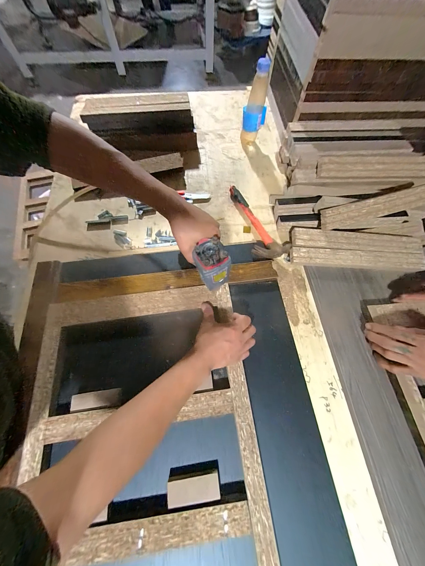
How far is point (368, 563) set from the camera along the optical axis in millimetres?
300

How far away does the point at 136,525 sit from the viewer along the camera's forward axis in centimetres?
29.0

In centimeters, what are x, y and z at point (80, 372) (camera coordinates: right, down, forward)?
(-25.0, 16.8, 37.8)

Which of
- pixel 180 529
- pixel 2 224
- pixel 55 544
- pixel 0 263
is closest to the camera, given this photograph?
pixel 55 544

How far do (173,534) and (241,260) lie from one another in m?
0.485

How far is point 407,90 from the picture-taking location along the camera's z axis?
0.541 meters

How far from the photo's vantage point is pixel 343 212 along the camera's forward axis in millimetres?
463

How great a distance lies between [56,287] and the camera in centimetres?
43.4

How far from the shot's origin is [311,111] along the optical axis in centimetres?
56.1

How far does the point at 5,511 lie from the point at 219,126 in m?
0.944

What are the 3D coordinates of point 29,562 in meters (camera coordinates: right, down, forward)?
(-0.137, 0.209, 0.149)

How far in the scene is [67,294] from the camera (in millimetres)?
428

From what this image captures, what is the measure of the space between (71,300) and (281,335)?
1.479 ft

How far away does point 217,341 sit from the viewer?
33.8cm

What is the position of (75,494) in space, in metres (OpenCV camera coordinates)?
(-0.131, 0.202, 0.190)

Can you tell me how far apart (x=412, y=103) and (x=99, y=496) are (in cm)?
107.0

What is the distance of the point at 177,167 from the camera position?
59.1 cm

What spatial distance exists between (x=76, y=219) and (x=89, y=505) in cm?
57.8

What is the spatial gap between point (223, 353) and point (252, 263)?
21.9 cm

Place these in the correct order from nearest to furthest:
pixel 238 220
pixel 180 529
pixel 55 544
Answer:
pixel 55 544, pixel 180 529, pixel 238 220

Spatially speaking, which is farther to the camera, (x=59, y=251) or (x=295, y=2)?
(x=295, y=2)

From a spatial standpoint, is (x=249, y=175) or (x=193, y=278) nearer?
(x=193, y=278)

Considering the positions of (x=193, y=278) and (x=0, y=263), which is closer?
(x=193, y=278)
